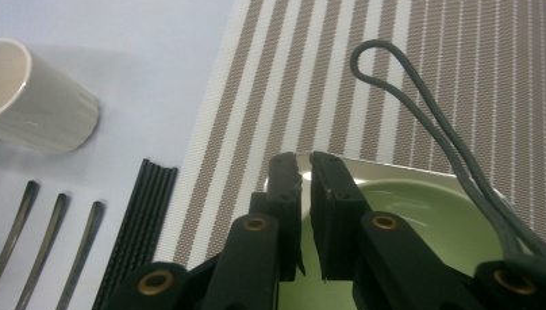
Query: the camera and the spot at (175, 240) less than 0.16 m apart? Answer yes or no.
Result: No
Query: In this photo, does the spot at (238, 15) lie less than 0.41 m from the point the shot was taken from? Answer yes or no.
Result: Yes
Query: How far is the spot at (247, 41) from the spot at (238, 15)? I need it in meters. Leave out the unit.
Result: 0.029
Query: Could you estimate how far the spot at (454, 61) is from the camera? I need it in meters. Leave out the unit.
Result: 0.216
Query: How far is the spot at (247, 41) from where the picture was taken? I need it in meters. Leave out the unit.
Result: 0.248
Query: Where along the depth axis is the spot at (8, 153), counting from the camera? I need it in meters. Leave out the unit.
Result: 0.250
